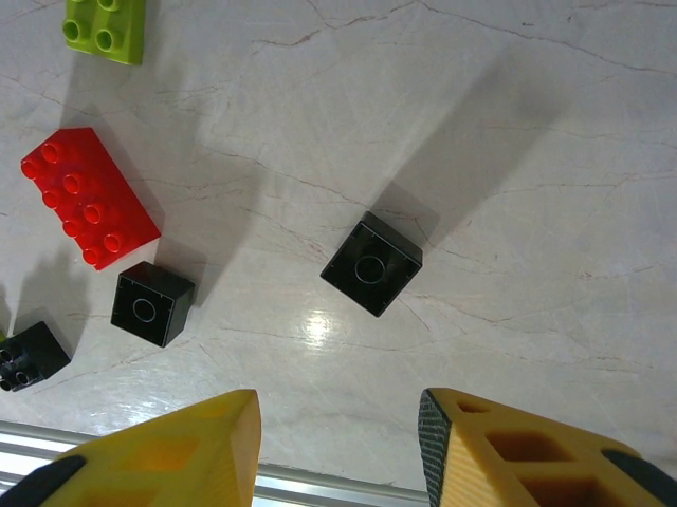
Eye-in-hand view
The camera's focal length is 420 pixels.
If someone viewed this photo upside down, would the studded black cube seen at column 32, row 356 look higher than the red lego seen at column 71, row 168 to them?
Yes.
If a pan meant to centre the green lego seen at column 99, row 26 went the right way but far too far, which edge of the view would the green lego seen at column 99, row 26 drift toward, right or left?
Right.
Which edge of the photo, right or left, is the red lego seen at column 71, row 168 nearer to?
Left.
